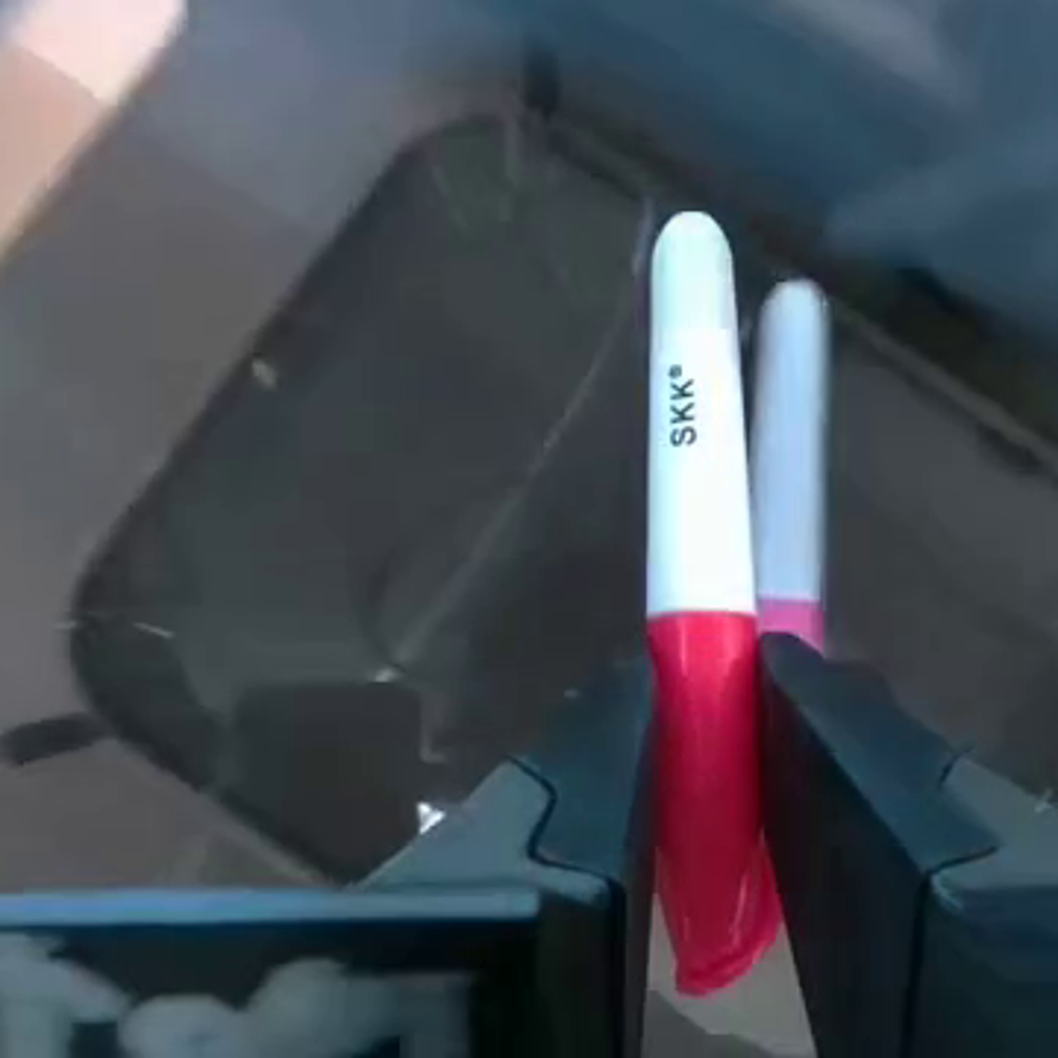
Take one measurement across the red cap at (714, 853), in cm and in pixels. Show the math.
True span ≈ 3.9 cm
Opposite edges: (695, 616), (725, 985)
Span in the image = √((725 − 695)² + (985 − 616)²) = 370 px
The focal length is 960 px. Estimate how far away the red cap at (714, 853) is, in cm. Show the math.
Depth = focal length × true span ÷ span in the image = 960 × 3.9 ÷ 370 = 10.1 cm
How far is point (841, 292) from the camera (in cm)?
16.4
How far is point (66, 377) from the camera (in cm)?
15.7
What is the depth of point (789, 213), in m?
0.161
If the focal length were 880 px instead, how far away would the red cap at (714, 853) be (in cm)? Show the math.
Depth = focal length × true span ÷ span in the image = 880 × 3.9 ÷ 370 = 9.3 cm
